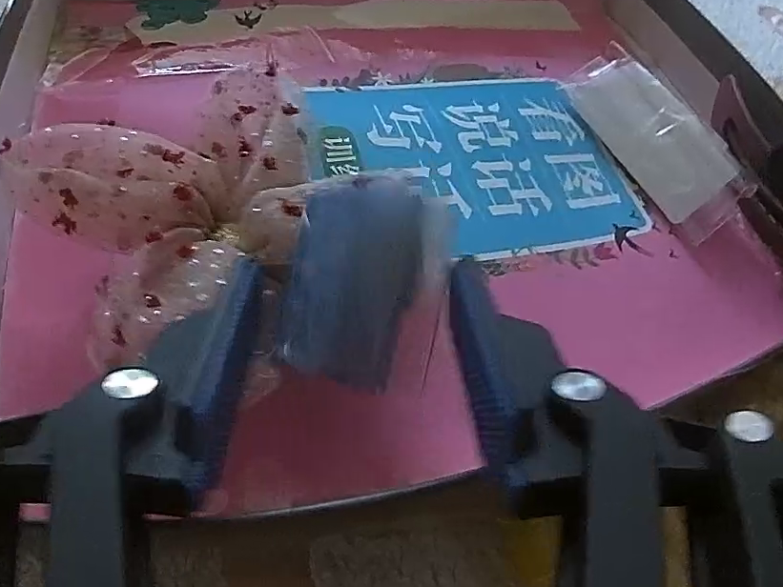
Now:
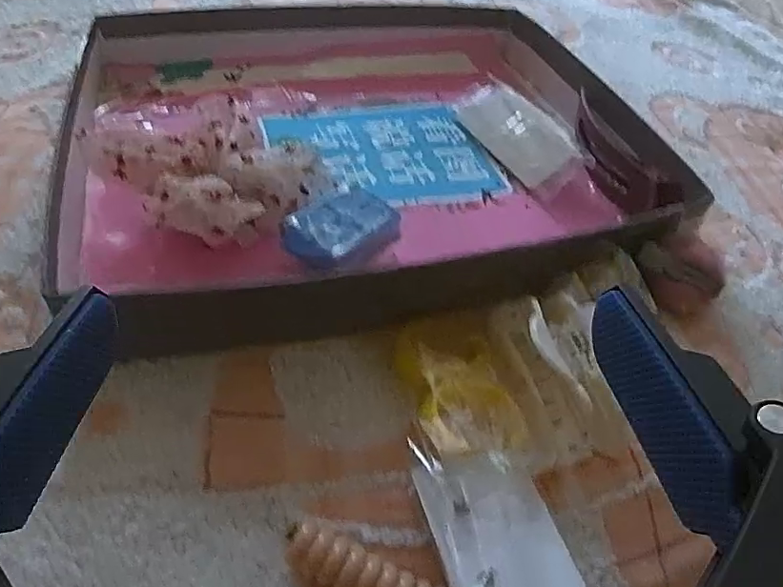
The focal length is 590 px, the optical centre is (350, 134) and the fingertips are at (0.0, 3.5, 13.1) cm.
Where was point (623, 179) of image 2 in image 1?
out of view
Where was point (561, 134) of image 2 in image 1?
[713, 143]
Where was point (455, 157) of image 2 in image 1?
[574, 169]
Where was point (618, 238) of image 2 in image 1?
out of view
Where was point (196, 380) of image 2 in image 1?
out of view
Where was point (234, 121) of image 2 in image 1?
[258, 104]
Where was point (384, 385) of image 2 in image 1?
out of view
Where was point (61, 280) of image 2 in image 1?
out of view
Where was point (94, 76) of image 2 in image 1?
[44, 18]
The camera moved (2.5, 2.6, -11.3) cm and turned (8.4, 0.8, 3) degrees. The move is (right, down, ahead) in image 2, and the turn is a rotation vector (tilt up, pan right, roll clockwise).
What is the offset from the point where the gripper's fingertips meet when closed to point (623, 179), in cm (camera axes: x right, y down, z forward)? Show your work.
In image 1: out of view, so can't triangulate
Depth by eye ≈ 29.2 cm
Right of the camera ≈ 14.7 cm
Down from the camera ≈ 2.5 cm
Offset = (right, down, depth) - fingertips = (14.7, 2.5, 29.2) - (0.0, 3.5, 13.1) = (14.7, -1.0, 16.1) cm
Would closing now pinch that exact spot? no
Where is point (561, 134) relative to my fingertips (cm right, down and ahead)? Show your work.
In image 1: (713, 143)
Lens distortion: too large to triangulate
Depth by eye ≈ 31.0 cm
Right of the camera ≈ 11.6 cm
Down from the camera ≈ 0.0 cm
Offset = (right, down, depth) - fingertips = (11.6, 0.0, 31.0) - (0.0, 3.5, 13.1) = (11.6, -3.5, 17.9) cm
Would closing now pinch that exact spot? no
